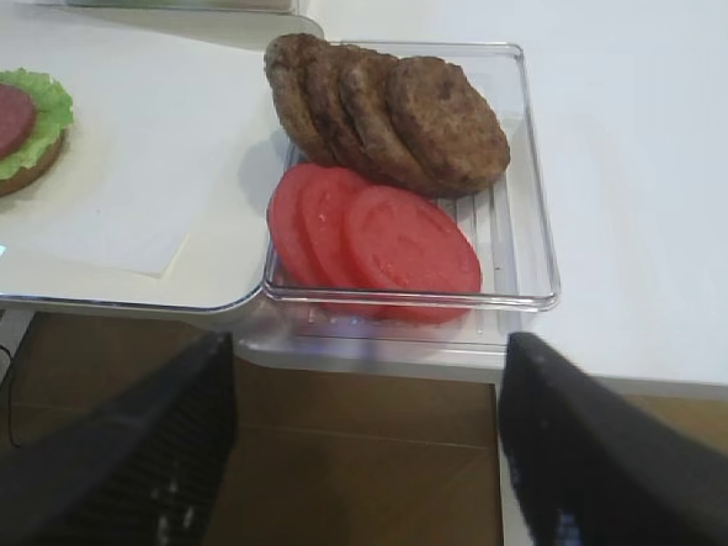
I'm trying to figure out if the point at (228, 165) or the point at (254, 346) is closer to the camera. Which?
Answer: the point at (254, 346)
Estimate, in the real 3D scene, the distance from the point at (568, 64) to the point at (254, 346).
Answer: 309 mm
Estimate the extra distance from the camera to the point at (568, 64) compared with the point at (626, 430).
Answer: 357 mm
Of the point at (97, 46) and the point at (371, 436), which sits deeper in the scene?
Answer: the point at (371, 436)
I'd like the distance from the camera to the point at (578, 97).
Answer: 417 mm
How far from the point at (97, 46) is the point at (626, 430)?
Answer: 467 mm
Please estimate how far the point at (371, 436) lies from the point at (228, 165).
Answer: 834 mm
